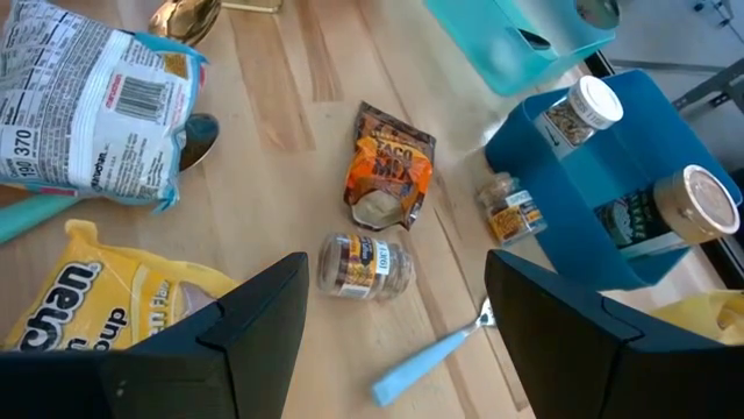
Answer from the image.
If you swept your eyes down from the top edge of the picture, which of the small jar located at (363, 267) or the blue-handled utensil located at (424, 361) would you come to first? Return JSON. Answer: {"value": "the small jar"}
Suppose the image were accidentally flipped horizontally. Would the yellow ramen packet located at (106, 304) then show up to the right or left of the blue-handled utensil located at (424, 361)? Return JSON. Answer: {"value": "right"}
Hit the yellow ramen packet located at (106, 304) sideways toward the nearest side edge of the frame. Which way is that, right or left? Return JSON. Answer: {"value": "left"}
